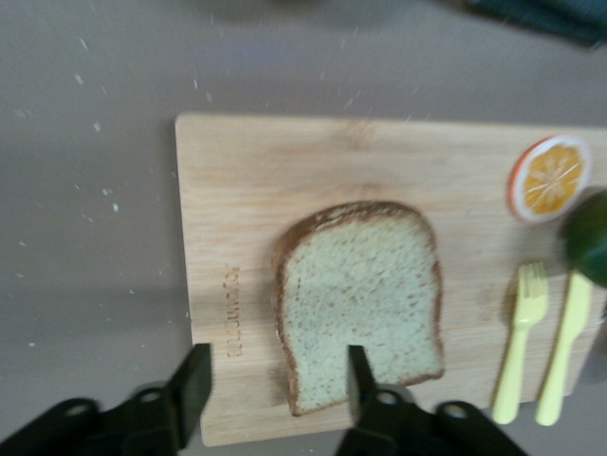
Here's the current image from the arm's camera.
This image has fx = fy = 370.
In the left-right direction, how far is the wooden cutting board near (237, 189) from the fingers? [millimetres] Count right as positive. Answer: -27
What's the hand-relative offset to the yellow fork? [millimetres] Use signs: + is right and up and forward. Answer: +182, -70, +125
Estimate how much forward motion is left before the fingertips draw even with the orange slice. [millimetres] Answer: 82
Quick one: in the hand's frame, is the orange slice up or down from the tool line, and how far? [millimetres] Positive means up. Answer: +83
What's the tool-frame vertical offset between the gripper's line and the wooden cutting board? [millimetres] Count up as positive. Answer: +77
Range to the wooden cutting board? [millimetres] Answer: 206
